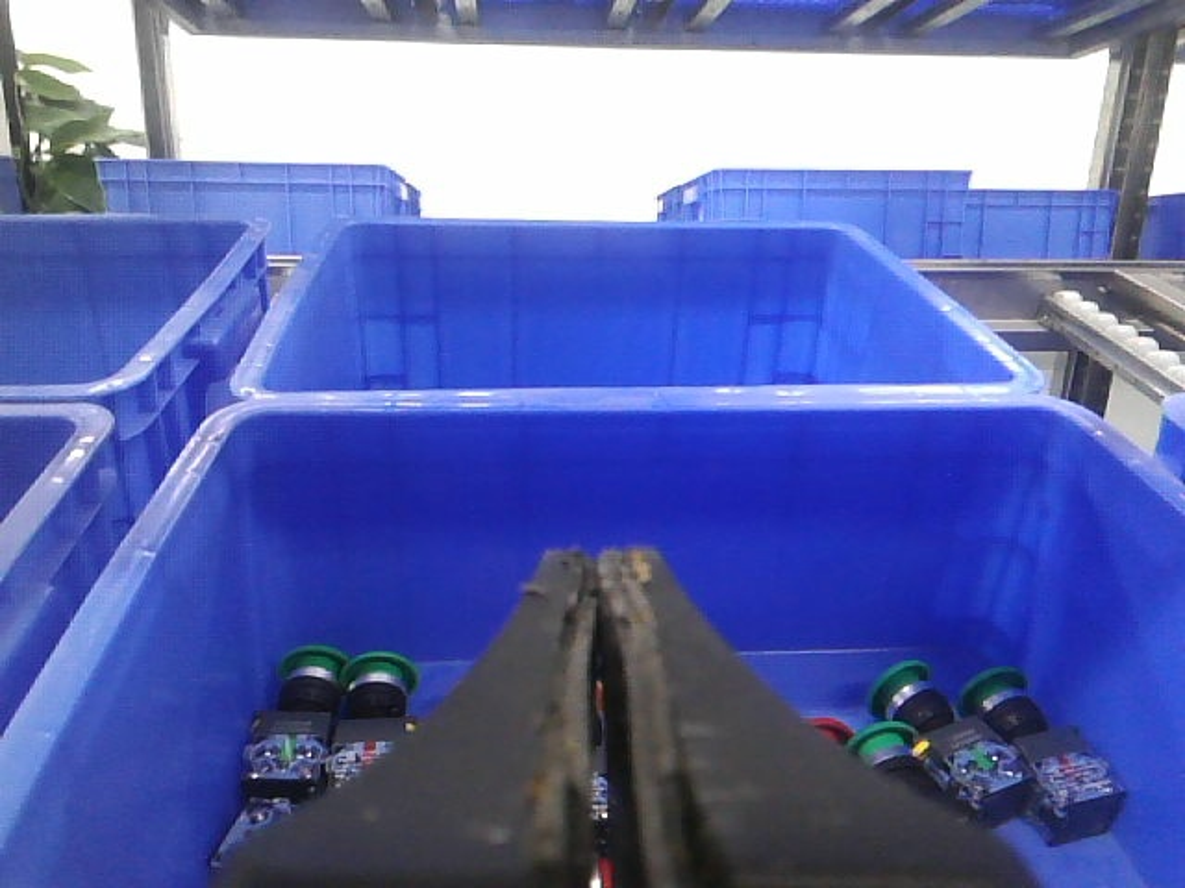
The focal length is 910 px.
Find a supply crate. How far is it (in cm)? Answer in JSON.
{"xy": [404, 304], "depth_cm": 71.1}
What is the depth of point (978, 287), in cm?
109.1
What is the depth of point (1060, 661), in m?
0.460
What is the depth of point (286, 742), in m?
0.413
